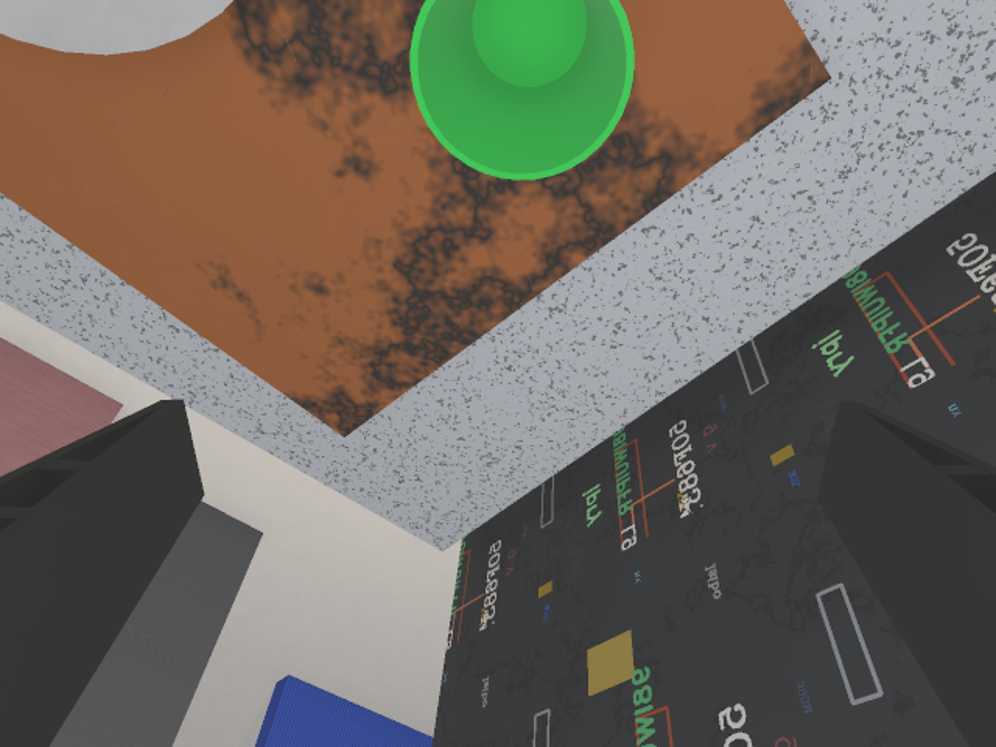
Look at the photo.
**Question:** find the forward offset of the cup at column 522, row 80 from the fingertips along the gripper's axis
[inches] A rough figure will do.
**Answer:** 11in

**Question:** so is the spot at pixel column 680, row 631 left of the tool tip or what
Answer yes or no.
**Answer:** no

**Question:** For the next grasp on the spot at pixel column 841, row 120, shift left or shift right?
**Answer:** right

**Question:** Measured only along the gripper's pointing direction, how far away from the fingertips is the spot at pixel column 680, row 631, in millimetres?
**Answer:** 208mm

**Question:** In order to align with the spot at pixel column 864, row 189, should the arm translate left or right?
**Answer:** right

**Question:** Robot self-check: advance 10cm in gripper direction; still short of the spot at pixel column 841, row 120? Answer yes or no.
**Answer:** yes

